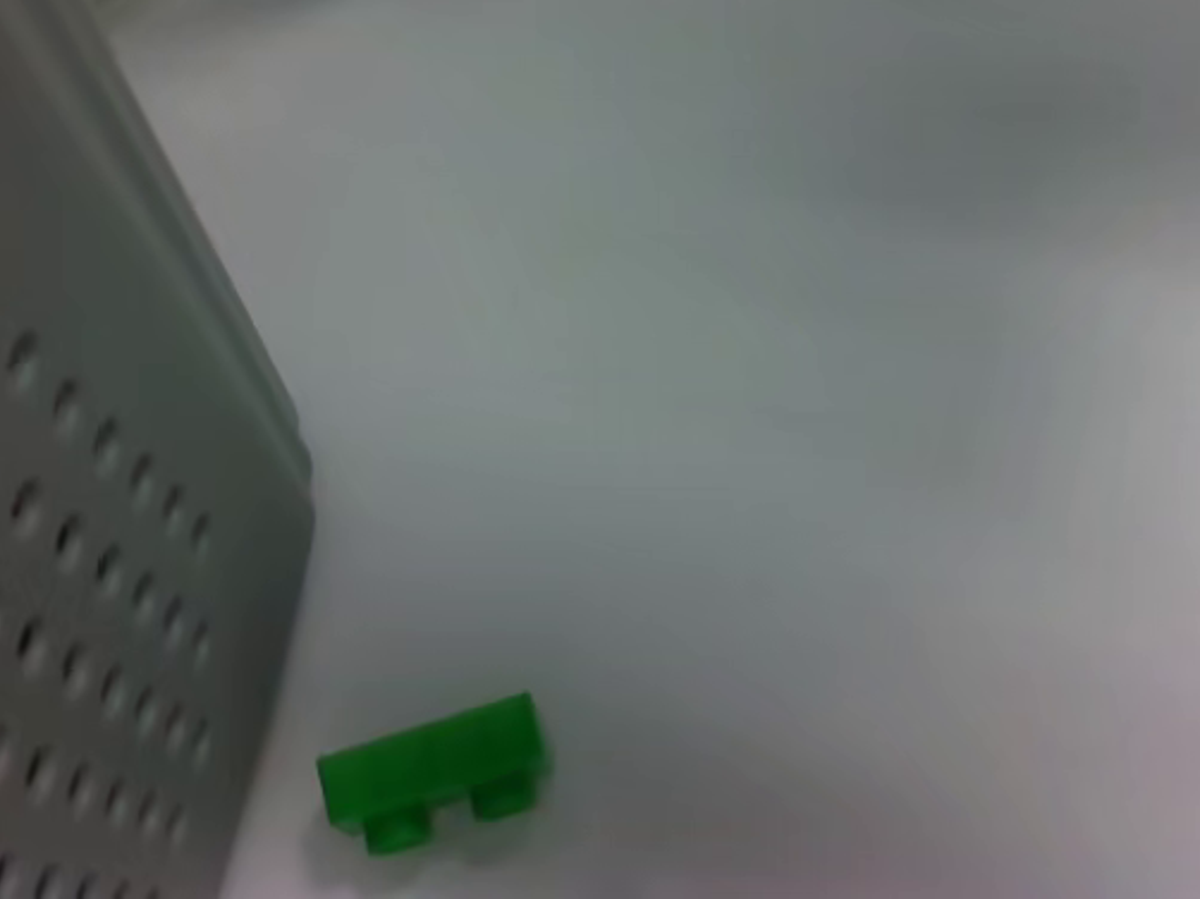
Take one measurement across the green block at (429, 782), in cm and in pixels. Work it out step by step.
Actual size ≈ 3.1 cm
Edges: (329, 814), (543, 746)
Size in the image = √((543 - 329)² + (814 - 746)²) = 225 px
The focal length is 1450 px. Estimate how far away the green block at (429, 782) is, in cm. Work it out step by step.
Distance from the camera = focal length · actual size / size in the image = 1450 · 3.1 / 225 = 20.0 cm
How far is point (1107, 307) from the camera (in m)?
0.24
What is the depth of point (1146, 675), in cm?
21.3
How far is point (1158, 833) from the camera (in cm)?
20.4
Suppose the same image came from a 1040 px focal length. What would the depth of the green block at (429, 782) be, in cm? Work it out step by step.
Distance from the camera = focal length · actual size / size in the image = 1040 · 3.1 / 225 = 14.3 cm
